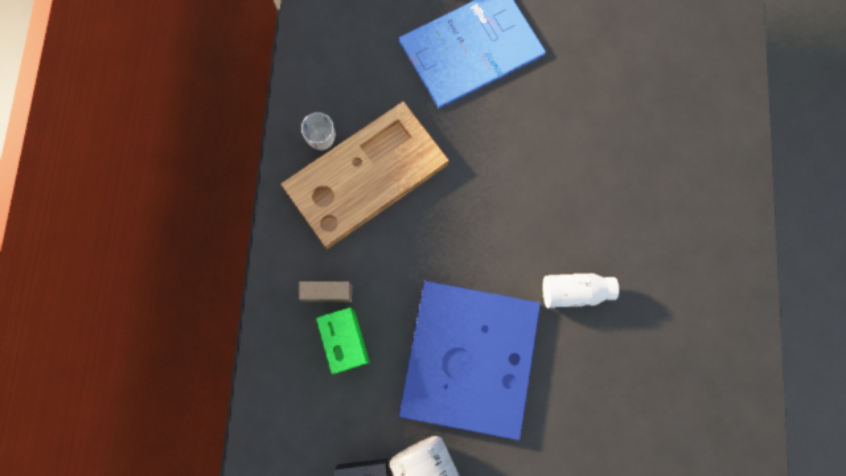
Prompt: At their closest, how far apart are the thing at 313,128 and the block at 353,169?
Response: 0.8 cm

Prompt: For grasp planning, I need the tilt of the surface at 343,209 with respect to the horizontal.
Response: 1°

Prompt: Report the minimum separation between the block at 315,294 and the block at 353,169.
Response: 5.2 cm

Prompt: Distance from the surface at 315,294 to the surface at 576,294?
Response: 35.3 cm

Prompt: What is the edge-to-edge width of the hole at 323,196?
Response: 3.2 cm

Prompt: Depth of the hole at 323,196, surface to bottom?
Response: 2.0 cm

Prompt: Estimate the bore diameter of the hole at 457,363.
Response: 4.3 cm

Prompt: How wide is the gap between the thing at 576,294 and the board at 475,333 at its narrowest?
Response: 0.9 cm

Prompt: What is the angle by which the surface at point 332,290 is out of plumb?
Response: 90°

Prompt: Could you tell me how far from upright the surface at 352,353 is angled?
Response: 90°

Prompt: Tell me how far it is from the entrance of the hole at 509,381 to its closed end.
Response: 0.5 cm

